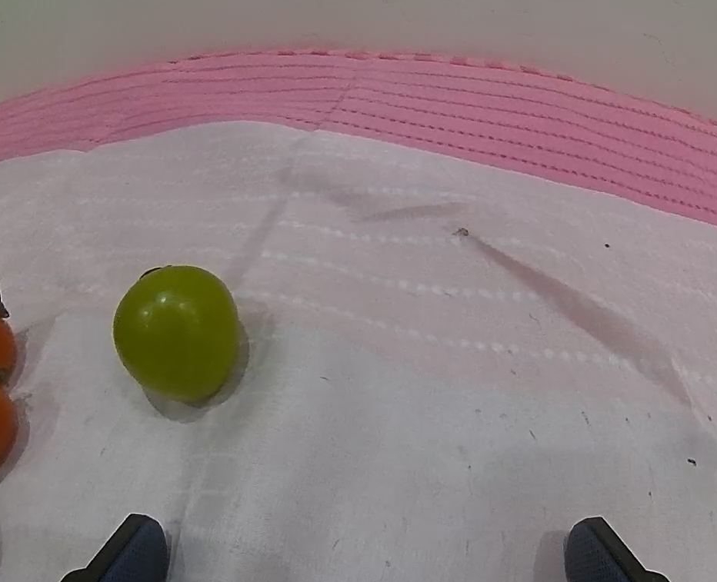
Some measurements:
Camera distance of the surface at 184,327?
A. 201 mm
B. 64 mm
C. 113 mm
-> C
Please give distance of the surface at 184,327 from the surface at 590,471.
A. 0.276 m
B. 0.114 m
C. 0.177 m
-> B
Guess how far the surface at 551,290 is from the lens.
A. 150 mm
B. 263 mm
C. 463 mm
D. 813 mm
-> A
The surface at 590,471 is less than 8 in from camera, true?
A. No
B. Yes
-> B
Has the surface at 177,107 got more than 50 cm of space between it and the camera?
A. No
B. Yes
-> A
